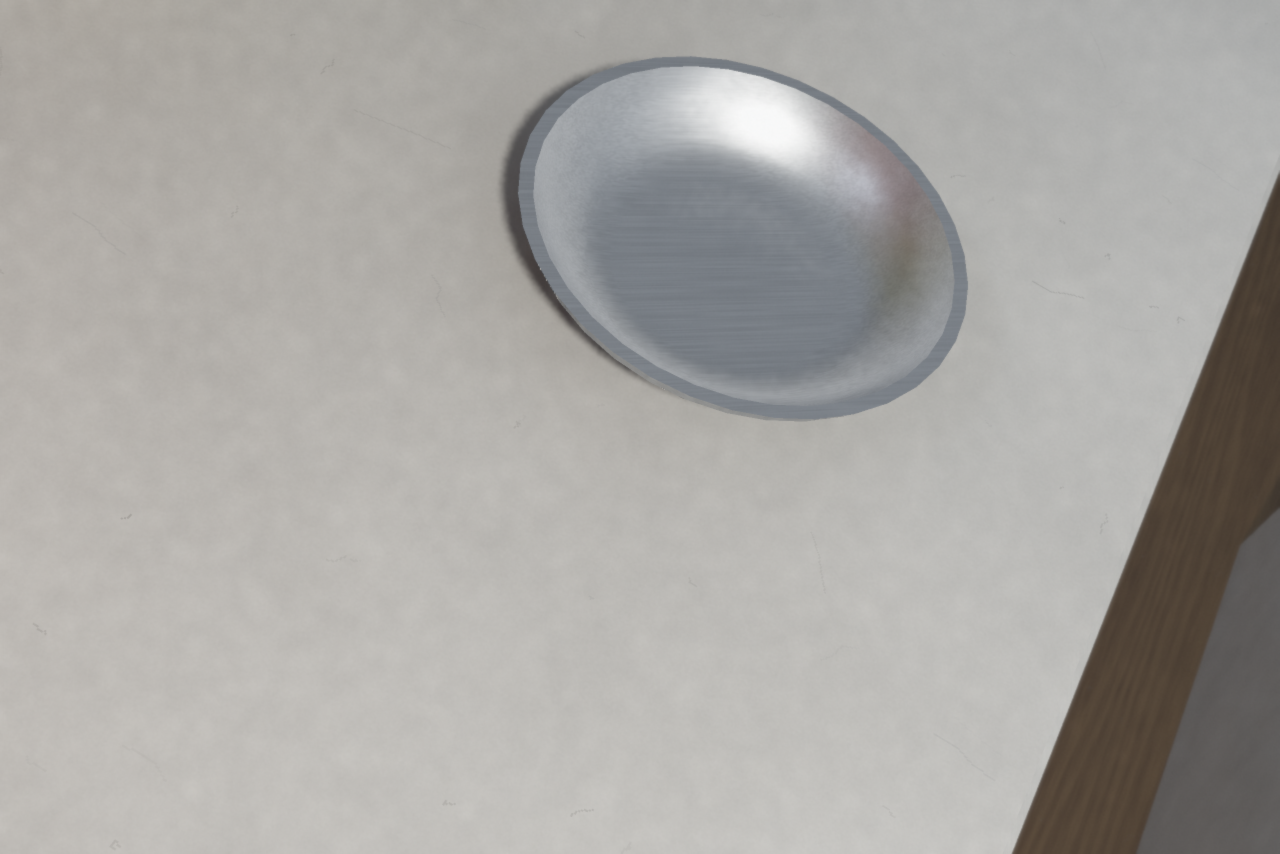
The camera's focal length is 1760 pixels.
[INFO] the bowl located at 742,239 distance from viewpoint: 37.3 cm
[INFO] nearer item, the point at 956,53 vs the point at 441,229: the point at 441,229
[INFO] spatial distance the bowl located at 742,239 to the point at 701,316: 2.5 cm
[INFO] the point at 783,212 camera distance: 38.1 cm
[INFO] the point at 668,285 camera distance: 36.0 cm
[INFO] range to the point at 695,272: 36.4 cm
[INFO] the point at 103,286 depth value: 32.7 cm
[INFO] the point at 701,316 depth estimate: 35.7 cm
